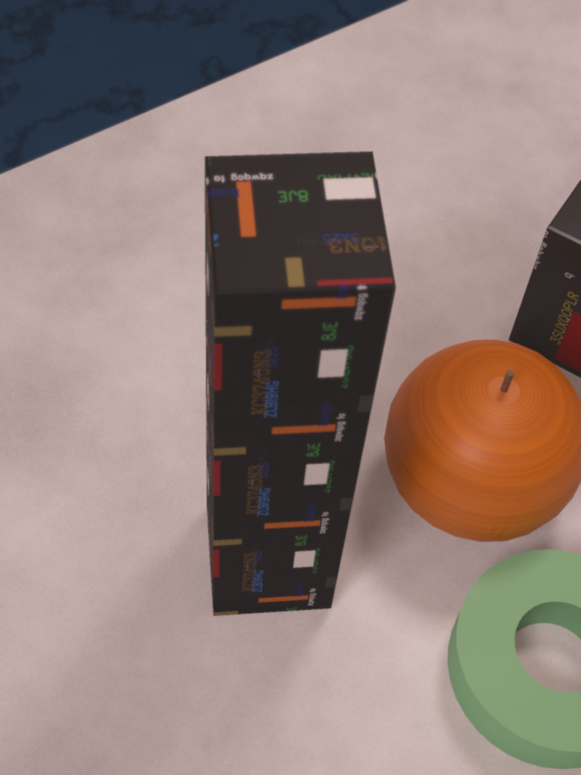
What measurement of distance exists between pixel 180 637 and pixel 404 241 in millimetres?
201

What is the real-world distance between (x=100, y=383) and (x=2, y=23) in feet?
4.67

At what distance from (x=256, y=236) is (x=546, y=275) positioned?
0.21 meters

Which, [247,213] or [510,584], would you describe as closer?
[247,213]

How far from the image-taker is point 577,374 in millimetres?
501

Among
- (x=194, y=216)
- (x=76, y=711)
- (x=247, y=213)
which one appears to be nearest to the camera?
(x=247, y=213)

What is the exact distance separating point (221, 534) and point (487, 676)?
103mm

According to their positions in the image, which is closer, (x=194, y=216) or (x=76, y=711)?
(x=76, y=711)

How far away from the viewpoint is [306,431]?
337 millimetres

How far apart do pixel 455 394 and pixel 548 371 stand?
36 mm

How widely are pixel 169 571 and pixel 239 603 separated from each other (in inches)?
1.24

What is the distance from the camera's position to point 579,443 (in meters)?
0.42

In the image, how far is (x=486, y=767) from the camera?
1.361ft

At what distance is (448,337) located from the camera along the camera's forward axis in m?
0.51

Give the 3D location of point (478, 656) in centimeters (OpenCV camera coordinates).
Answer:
(6.2, 8.9, 41.6)

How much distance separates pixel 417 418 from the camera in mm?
423

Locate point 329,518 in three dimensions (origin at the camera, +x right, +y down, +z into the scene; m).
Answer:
(0.012, 0.040, 0.382)

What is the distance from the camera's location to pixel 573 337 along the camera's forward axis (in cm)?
48.6

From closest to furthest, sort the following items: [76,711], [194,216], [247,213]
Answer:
1. [247,213]
2. [76,711]
3. [194,216]

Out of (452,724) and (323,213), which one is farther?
(452,724)

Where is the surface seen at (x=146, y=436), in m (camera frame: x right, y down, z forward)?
(-0.055, 0.019, 0.477)

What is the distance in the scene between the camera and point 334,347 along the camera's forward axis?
30.5 centimetres

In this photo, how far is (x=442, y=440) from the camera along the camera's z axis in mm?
415
